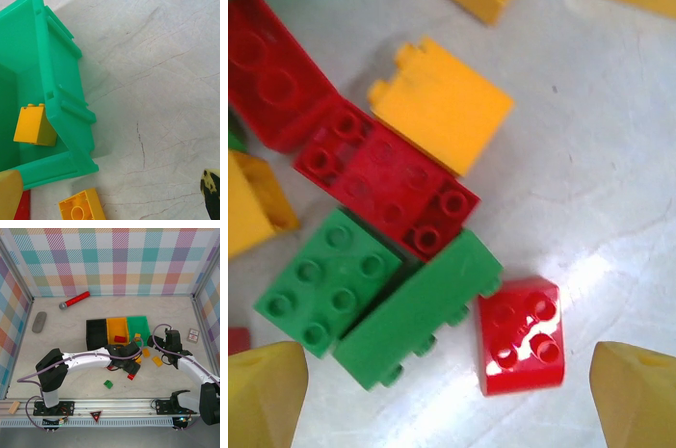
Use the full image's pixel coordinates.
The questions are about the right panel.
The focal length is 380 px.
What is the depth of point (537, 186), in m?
0.162
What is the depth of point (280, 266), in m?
0.155
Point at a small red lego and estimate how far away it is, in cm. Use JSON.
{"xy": [522, 334], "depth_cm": 14.3}
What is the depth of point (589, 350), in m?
0.166
